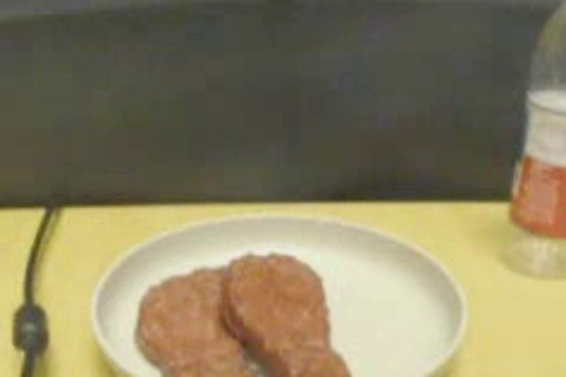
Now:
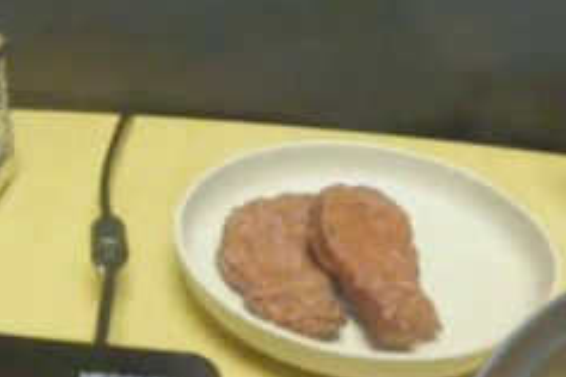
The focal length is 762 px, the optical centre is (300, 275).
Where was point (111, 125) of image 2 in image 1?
[36, 220]
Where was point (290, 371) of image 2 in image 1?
out of view
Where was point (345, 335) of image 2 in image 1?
out of view
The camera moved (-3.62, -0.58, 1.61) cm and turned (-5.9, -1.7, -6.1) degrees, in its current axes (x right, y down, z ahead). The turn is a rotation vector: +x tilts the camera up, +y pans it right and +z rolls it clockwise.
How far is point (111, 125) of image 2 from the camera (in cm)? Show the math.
In image 1: (36, 220)
Lens distortion: too large to triangulate
Estimated depth ≈ 55.4 cm
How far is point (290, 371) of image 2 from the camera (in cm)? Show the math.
In image 1: out of view, so can't triangulate
Estimated depth ≈ 35.5 cm
